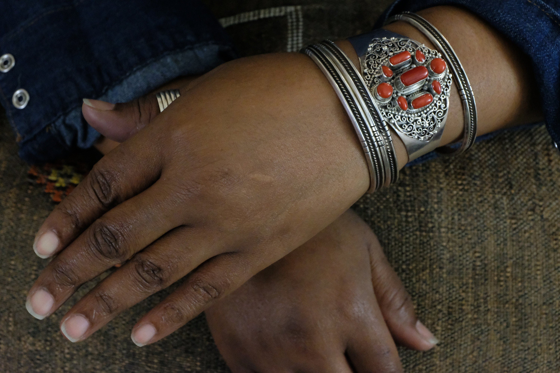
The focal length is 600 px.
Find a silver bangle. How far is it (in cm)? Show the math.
Position in the image: (351, 112)
Opposite edges: (317, 45), (382, 184)
Apparent span = sqrt((382 - 317)^2 + (184 - 45)^2) = 153 px
Real span: about 6.7 cm
Distance from the camera = focal length * real span / apparent span = 600 * 6.7 / 153 = 26.3 cm
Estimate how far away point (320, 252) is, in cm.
33.1
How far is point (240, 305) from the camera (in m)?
0.326
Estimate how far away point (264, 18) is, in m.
0.387
